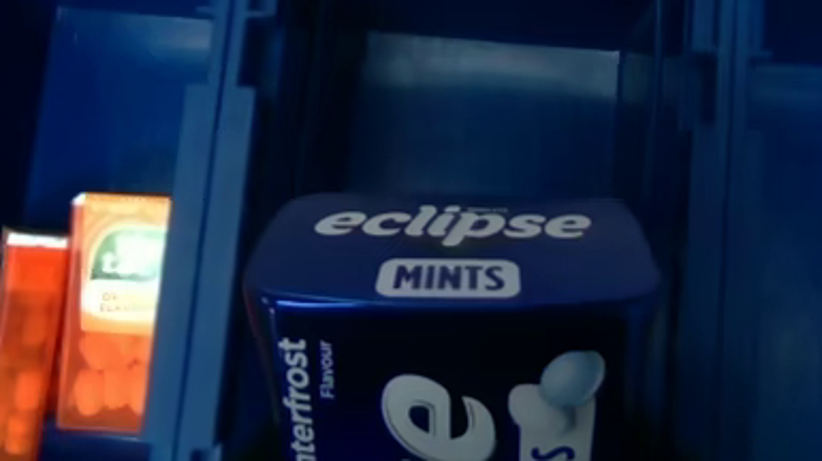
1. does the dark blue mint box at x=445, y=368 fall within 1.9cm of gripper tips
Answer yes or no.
No.
